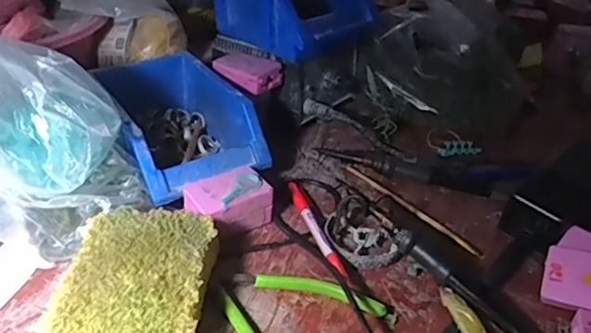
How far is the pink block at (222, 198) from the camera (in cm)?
47.2
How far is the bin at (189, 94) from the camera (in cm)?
54.2
